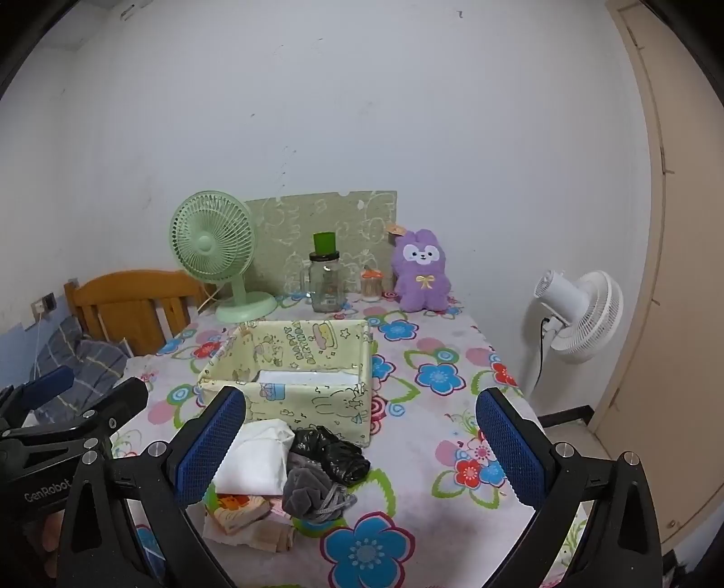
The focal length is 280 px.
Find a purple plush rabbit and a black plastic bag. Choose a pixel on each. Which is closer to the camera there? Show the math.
Purple plush rabbit: pixel (418, 258), depth ≈ 65.9 cm
Black plastic bag: pixel (340, 458), depth ≈ 25.2 cm
Comparison: 25.2 < 65.9
Answer: black plastic bag
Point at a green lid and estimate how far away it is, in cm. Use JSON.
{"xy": [325, 244], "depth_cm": 62.3}
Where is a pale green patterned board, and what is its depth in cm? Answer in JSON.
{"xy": [288, 221], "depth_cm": 72.9}
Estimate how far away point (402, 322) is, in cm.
61.0
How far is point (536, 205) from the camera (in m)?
0.679
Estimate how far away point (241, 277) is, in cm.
67.4
